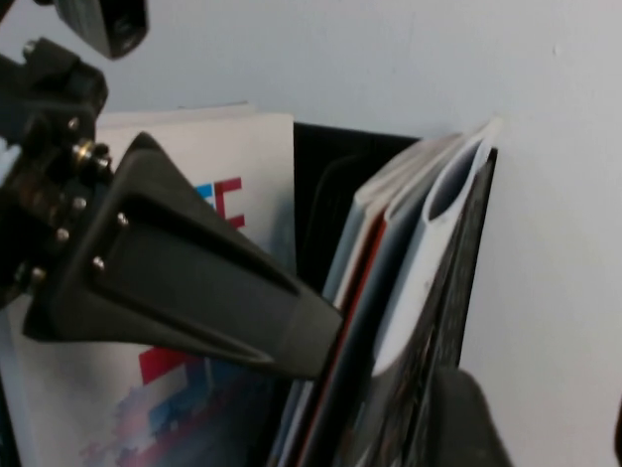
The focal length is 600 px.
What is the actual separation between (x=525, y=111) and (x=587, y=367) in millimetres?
158

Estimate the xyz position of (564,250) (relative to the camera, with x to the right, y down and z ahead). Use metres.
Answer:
(0.150, 0.010, 0.360)

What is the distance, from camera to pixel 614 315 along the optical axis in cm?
34.8

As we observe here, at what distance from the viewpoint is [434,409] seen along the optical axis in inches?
3.76

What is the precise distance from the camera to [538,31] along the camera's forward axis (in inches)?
13.57

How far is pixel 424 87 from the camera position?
1.301 feet

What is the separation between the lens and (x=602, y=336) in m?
0.355

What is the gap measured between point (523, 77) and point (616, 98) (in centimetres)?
5.2

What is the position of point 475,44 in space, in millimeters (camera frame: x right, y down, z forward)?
(100, -115, 371)

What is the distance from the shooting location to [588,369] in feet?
1.198

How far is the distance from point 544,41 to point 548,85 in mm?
25

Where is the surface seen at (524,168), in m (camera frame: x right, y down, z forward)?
(0.130, -0.040, 0.369)

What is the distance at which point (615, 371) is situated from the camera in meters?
0.356

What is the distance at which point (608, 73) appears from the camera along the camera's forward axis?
0.327 m

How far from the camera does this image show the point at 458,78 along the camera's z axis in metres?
0.380

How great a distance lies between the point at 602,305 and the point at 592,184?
0.071 m

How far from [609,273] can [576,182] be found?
0.055 m

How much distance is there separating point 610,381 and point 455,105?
191 mm
